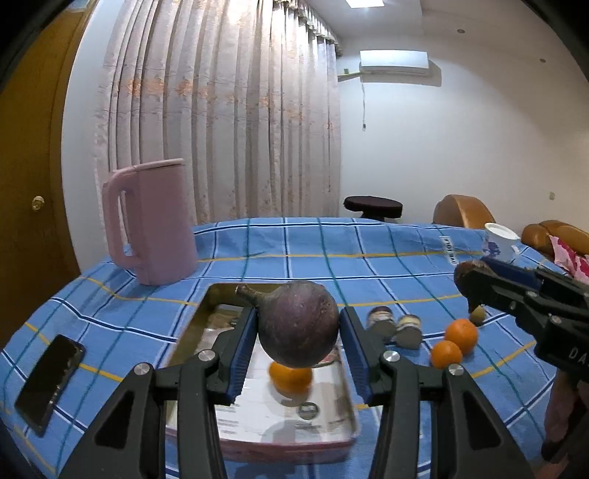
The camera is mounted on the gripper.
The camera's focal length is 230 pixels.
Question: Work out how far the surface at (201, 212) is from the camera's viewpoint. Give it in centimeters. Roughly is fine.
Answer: 115 centimeters.

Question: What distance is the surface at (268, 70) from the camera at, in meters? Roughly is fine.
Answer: 1.19 meters.

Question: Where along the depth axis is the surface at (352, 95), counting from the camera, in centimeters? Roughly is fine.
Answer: 220 centimeters.

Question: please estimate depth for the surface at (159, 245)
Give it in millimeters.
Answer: 338 millimeters.

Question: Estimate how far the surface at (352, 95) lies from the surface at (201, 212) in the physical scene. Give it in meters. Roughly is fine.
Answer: 2.32 meters.

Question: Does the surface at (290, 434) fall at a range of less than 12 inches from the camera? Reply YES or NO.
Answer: YES.

